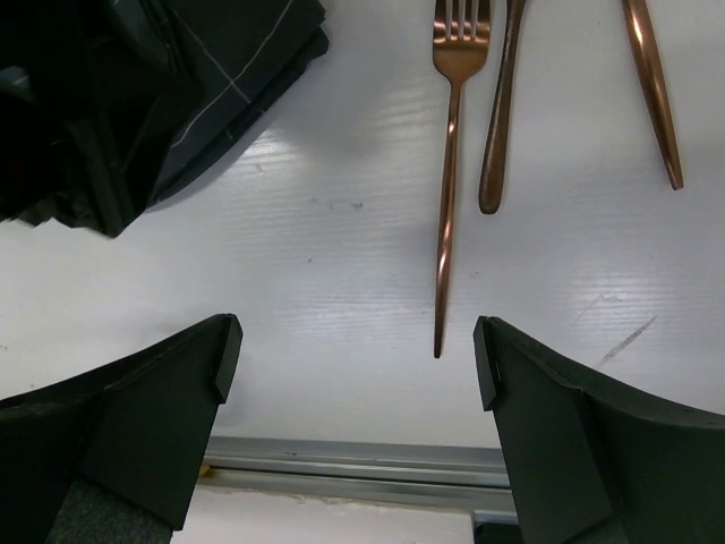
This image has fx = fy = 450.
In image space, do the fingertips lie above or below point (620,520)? Above
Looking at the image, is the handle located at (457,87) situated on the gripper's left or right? right
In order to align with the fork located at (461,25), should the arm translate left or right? right
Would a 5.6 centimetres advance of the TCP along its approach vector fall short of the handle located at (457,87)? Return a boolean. True
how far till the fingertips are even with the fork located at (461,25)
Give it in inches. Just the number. 5.6
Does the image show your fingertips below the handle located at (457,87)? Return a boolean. True
